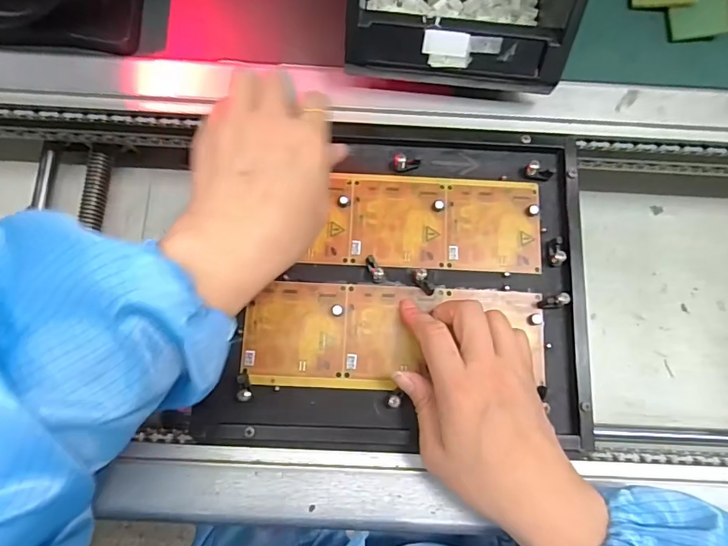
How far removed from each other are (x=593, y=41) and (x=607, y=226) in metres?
0.175

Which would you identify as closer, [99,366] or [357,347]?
[99,366]

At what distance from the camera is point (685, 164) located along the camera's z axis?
1.283 ft

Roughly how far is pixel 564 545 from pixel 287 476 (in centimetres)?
16.8

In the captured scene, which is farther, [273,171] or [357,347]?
[357,347]

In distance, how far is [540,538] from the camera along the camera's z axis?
9.69 inches

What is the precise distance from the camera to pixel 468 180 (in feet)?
1.170

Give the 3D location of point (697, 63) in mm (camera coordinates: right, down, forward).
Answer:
(268, -169, 372)

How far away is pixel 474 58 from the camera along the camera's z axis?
32.4 centimetres

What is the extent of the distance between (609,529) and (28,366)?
12.00 inches

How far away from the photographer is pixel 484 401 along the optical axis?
265mm

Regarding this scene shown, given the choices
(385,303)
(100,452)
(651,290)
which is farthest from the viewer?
(651,290)

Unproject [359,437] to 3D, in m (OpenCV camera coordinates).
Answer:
(-0.003, 0.113, 0.319)

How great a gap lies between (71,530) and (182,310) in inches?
6.74

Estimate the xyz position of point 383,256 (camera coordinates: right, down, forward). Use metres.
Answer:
(0.015, -0.012, 0.344)

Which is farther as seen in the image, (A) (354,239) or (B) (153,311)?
(A) (354,239)

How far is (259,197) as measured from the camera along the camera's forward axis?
241 millimetres

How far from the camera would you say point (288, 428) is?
318 millimetres

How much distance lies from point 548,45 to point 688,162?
174 millimetres

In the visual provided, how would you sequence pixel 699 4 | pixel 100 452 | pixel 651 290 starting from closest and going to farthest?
pixel 100 452 < pixel 699 4 < pixel 651 290

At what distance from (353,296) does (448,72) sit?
0.176 metres

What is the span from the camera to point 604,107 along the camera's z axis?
1.183 ft

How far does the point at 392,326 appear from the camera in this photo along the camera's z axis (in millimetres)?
332
